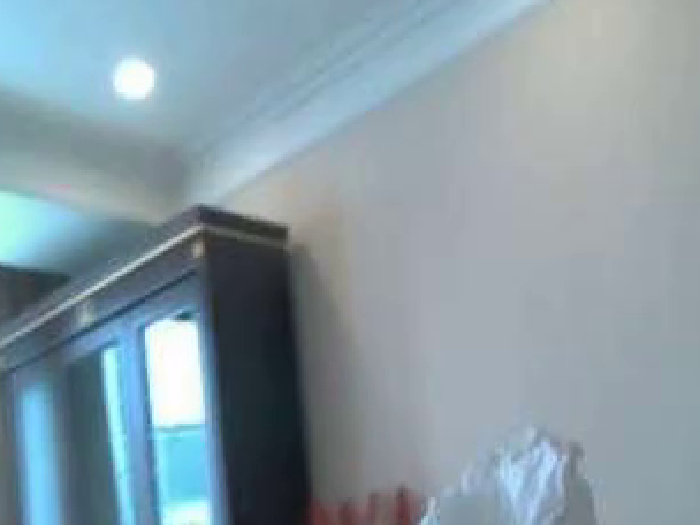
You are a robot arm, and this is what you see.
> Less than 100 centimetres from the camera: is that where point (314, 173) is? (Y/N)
N
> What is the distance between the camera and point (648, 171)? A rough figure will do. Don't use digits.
two hundred ten centimetres
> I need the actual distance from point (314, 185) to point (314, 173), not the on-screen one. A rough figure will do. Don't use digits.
three centimetres
